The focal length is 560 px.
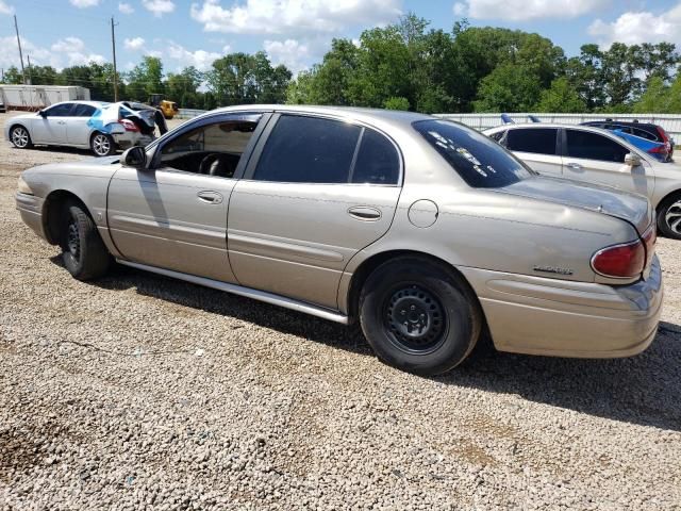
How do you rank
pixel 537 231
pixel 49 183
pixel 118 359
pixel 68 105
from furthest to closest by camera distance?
pixel 68 105
pixel 49 183
pixel 118 359
pixel 537 231

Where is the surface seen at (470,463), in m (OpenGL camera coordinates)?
(0.62, -0.98, -2.64)

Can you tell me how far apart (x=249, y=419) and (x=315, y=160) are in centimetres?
169

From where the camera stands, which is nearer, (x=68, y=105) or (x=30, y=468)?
(x=30, y=468)

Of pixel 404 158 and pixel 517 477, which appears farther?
pixel 404 158

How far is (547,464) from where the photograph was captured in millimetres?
2652

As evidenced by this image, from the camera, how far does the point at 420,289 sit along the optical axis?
3.31 metres

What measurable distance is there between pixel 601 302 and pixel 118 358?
2.86 m

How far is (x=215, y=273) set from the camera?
13.5 ft

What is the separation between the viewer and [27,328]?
154 inches

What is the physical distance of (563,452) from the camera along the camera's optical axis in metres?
2.75

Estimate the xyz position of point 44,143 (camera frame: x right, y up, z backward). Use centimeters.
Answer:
(-821, 311, -1546)

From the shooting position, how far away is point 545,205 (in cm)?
300

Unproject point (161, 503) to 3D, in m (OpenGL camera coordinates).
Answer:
(-0.74, -1.03, -2.31)

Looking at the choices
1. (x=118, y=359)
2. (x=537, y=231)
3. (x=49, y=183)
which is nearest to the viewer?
(x=537, y=231)

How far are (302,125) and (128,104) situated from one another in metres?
12.7

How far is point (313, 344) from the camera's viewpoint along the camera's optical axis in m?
3.86

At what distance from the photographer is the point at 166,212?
4188 mm

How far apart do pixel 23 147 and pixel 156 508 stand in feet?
53.8

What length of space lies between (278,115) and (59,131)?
13.4 m

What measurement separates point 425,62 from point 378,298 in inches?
2547

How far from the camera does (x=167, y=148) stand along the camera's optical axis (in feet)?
14.3

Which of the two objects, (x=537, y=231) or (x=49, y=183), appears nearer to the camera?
(x=537, y=231)
